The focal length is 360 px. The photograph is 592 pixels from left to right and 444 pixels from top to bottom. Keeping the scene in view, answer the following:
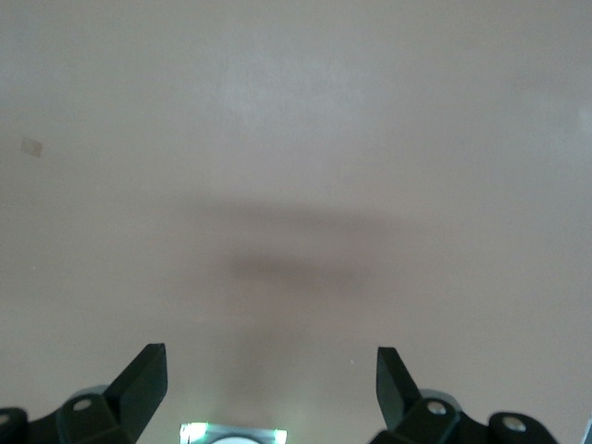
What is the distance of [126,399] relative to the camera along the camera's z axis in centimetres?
11.5

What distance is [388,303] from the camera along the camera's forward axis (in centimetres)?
61.1

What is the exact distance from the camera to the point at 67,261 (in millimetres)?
579

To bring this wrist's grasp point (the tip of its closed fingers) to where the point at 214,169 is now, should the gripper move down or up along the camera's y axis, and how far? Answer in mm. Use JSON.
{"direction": "up", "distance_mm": 143}

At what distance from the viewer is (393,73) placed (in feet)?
1.74

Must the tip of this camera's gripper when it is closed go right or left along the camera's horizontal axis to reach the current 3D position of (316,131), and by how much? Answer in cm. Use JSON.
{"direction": "right", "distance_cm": 3.9}

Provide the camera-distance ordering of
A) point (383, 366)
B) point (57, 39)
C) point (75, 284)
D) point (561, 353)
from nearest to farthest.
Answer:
point (383, 366), point (57, 39), point (75, 284), point (561, 353)

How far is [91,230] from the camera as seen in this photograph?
22.40 inches

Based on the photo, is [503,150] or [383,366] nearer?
[383,366]

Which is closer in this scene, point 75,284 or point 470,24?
point 470,24

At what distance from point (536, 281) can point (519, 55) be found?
1.205 ft

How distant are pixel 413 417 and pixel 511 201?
1.885 feet

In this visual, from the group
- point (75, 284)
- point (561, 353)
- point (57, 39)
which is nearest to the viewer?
point (57, 39)

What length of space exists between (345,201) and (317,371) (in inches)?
12.18

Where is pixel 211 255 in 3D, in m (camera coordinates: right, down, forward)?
(-0.142, 0.053, 0.584)

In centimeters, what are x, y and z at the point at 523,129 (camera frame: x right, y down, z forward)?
(35.0, -14.6, 55.2)

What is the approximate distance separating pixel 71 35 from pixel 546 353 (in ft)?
3.05

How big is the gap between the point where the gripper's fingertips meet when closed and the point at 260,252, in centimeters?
42.4

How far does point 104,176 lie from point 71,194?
6.2 centimetres

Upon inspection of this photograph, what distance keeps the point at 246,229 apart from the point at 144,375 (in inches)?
17.73

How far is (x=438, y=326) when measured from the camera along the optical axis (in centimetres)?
62.2

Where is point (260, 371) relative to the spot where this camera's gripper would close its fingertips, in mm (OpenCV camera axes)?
(-57, 203, 470)

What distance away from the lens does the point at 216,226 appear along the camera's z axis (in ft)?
1.88

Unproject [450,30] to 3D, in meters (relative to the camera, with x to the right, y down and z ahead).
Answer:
(0.223, -0.282, 0.518)

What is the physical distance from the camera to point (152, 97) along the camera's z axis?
0.53 metres

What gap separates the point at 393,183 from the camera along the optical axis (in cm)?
56.5
